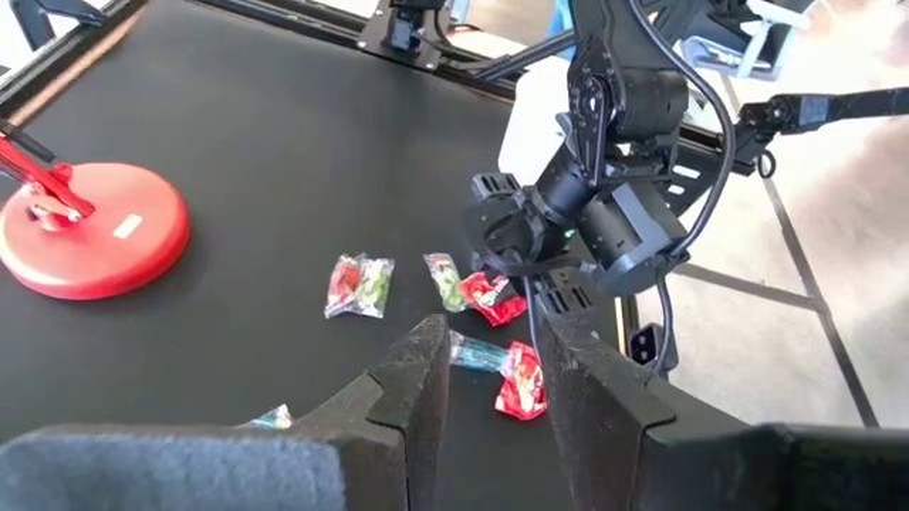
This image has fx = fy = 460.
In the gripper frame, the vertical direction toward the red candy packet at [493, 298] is down.
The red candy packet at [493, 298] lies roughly 0.38 m from the fingertips.
